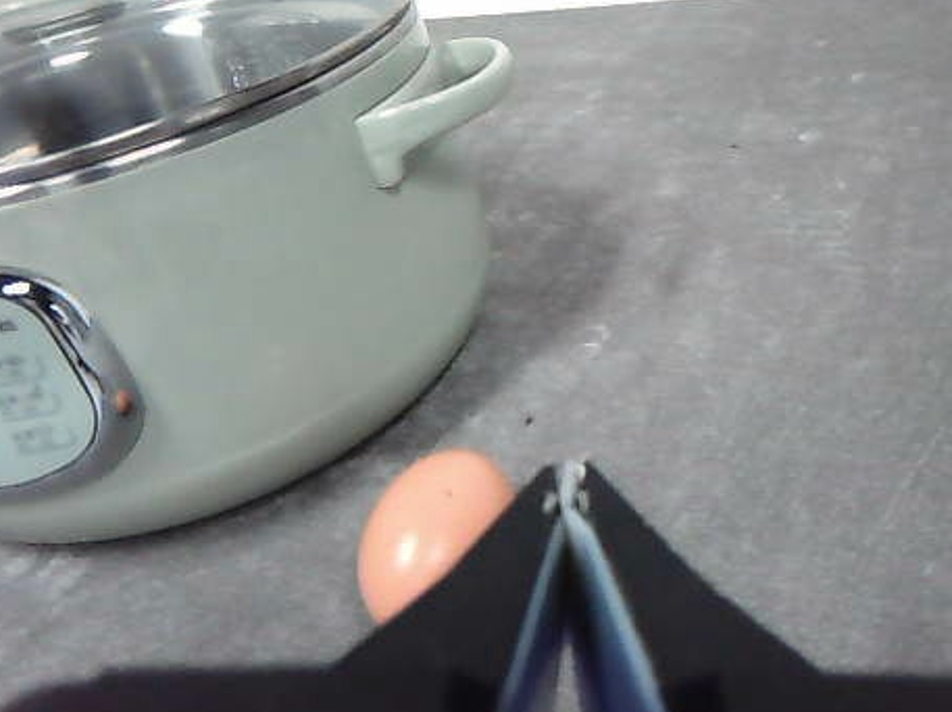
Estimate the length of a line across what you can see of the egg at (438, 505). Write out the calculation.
Actual size: about 5.1 cm
Edge pixels: (361, 592), (483, 456)
Size in the image = sqrt((483 - 361)^2 + (592 - 456)^2) = 183 px
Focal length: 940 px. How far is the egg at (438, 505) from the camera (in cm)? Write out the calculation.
Depth = focal length * actual size / size in the image = 940 * 5.1 / 183 = 26.2 cm
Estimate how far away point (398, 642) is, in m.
0.083
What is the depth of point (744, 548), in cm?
27.8
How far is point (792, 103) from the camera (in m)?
0.553
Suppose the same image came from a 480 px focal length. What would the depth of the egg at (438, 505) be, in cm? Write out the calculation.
Depth = focal length * actual size / size in the image = 480 * 5.1 / 183 = 13.4 cm
